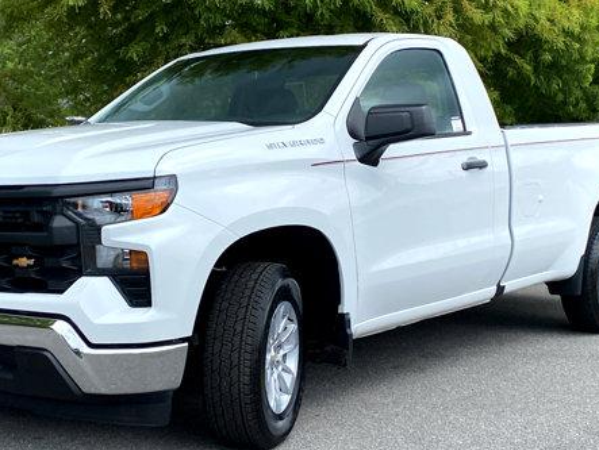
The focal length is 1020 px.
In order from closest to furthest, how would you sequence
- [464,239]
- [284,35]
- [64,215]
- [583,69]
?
[64,215] < [464,239] < [284,35] < [583,69]

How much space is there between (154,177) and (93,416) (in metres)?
1.03

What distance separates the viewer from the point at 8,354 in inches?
164

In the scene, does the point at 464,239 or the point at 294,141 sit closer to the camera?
the point at 294,141

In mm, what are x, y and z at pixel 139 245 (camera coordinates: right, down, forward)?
(-640, 81, 4066)

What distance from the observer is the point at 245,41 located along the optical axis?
1081 centimetres

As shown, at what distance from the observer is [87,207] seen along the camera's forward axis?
4093 millimetres

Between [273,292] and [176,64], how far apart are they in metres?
2.38

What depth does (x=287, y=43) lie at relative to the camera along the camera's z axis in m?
6.03

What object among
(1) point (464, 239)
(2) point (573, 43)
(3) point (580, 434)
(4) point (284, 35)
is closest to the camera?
(3) point (580, 434)

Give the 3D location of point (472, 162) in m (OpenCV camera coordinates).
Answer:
(1.00, -0.36, 5.89)

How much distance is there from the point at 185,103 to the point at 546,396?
2.60 metres

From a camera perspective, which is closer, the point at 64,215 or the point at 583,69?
the point at 64,215

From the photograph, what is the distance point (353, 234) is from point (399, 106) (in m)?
0.67

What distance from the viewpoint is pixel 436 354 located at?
22.1ft

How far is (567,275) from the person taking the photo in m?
7.00

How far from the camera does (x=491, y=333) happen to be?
745 cm

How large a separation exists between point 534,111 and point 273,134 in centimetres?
1849

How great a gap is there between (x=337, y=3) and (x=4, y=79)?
16.8 feet

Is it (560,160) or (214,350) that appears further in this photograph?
(560,160)

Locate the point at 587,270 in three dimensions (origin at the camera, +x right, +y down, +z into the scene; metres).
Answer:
(2.00, 0.32, 7.15)

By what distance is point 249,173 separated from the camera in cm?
452

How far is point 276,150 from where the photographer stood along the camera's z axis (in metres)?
4.69
